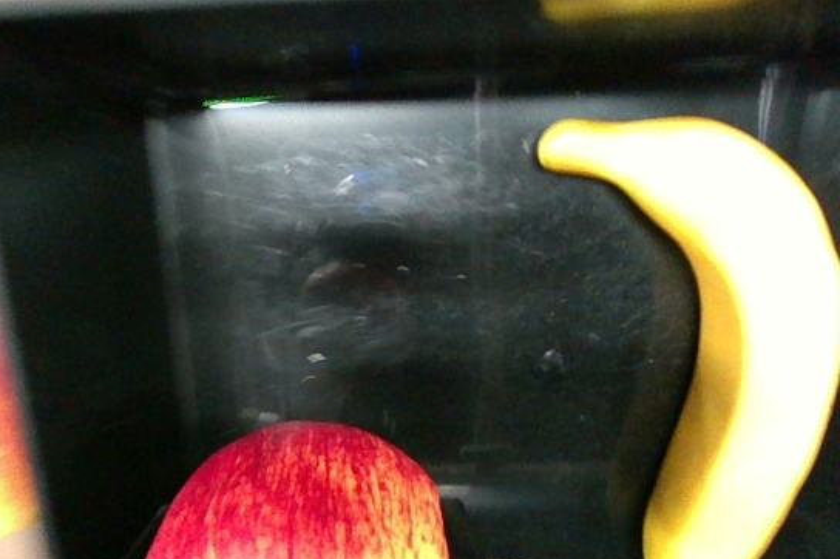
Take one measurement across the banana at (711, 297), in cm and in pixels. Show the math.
Physical size ≈ 15.6 cm
Edge pixels: (666, 120), (773, 537)
Size in the image = sqrt((773 - 666)^2 + (537 - 120)^2) = 431 px
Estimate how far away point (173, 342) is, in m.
0.240
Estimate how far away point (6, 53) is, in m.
0.141
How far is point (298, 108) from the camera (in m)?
0.218
